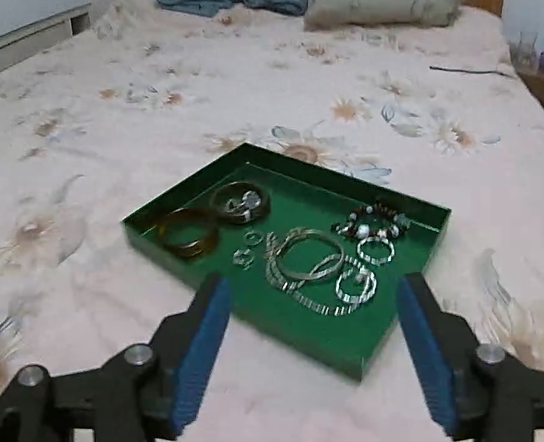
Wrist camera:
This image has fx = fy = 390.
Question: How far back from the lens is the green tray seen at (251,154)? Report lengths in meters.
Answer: Roughly 0.546 m from the viewpoint.

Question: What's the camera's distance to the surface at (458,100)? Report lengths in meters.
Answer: That's 0.729 m.

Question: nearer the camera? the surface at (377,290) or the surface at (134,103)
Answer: the surface at (377,290)

